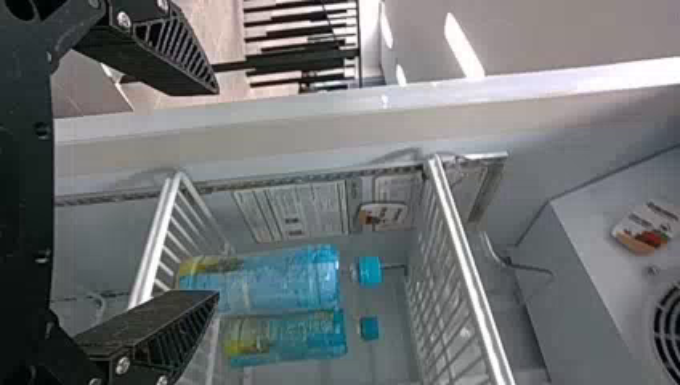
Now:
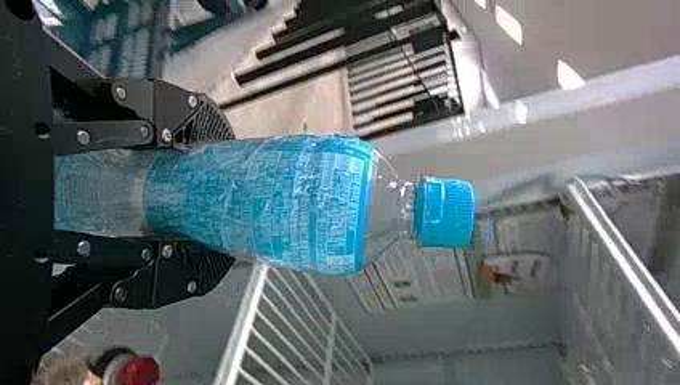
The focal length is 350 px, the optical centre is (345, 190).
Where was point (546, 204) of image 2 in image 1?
[412, 169]
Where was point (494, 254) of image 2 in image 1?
[369, 202]
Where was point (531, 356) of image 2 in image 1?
[384, 276]
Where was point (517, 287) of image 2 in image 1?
[382, 227]
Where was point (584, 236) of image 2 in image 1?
[433, 197]
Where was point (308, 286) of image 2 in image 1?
[207, 221]
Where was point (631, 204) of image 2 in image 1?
[466, 175]
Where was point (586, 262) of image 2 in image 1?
[431, 214]
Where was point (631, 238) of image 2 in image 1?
[463, 197]
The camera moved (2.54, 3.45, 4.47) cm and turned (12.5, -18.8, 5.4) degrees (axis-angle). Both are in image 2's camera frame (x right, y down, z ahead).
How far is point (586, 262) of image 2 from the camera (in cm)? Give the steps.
Match in image 1: (431, 214)
Lens distortion: small
With the camera's turn undone = (431, 214) rotated by (-12.5, 18.8, -5.4) degrees = (583, 288)
Shift in y = 288 - 262 = 26 px
Pixels from centre = 288 - 190 = 98 px
Depth = (focal length · move down - pixels from centre · move ahead) / shift = (350 · 3.45 - 98 · 4.47) / 26 = (1207.5 - 438.06) / 26 = 769.44 / 26 = 29.6 cm
